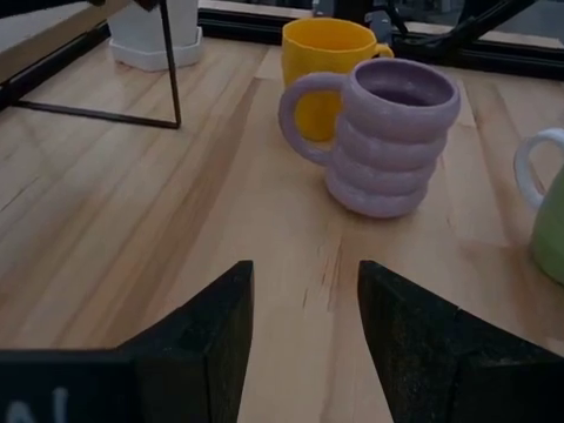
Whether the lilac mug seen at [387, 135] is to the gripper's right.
yes
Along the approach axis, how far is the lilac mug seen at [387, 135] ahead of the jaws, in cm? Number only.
16.7
